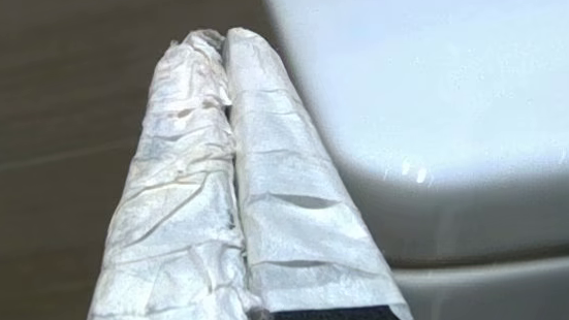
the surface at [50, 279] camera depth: 52.8 cm.
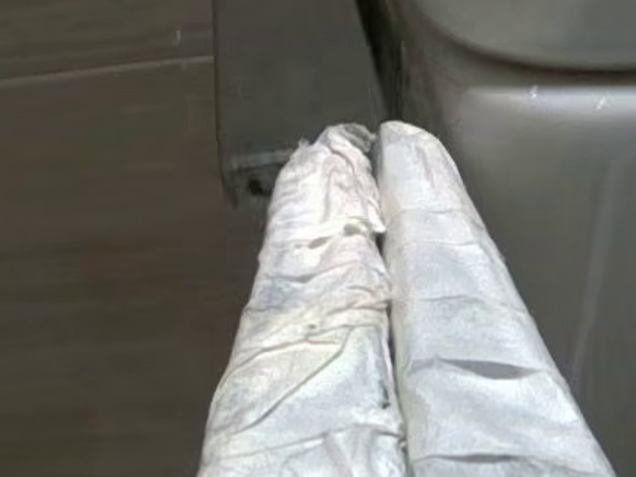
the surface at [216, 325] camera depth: 49.1 cm.
